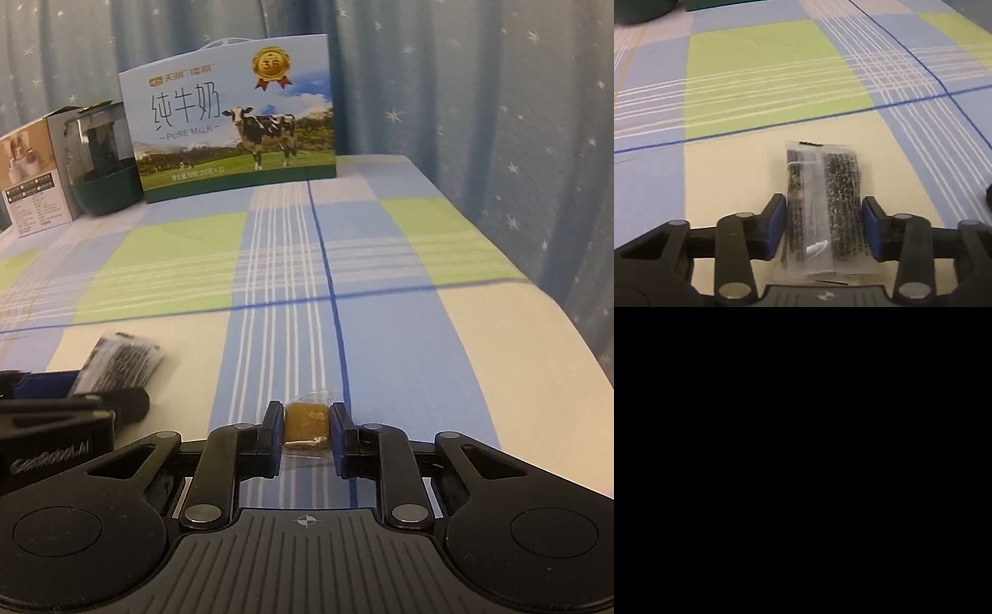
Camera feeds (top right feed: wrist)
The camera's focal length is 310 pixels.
Estimate the camera's range to the spot at pixel (696, 34). Roughly is fine. Don't use digits.

Three hundred twenty-five millimetres

Which has the larger distance to the camera, the spot at pixel (738, 161) or the spot at pixel (721, 40)?

The spot at pixel (721, 40)

Camera distance of the spot at pixel (984, 99)? Roughly is fine. Don't use digits.

Two hundred forty-three millimetres

Is the spot at pixel (839, 124) nearer the camera than the spot at pixel (943, 18), or is it the reverse?

The spot at pixel (839, 124)

